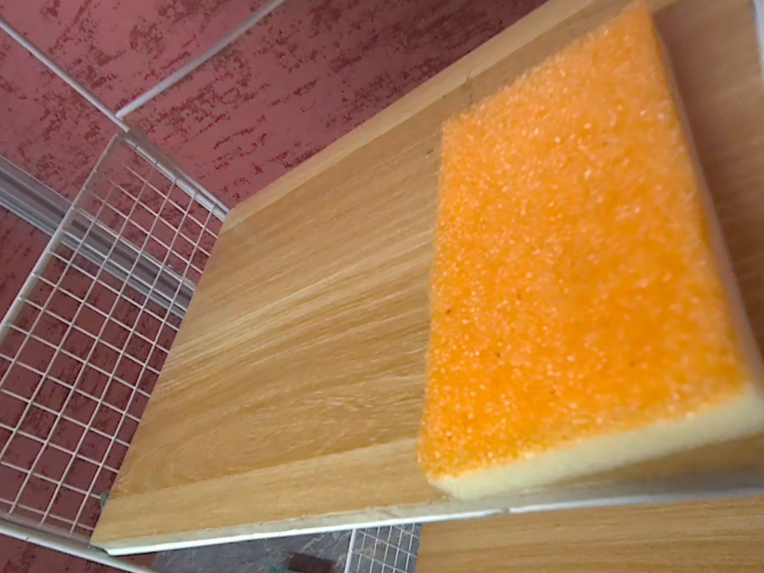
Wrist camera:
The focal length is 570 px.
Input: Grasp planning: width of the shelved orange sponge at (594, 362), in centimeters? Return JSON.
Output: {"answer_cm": 6.9}
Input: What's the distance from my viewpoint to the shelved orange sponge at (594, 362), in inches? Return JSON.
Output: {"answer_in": 4.5}
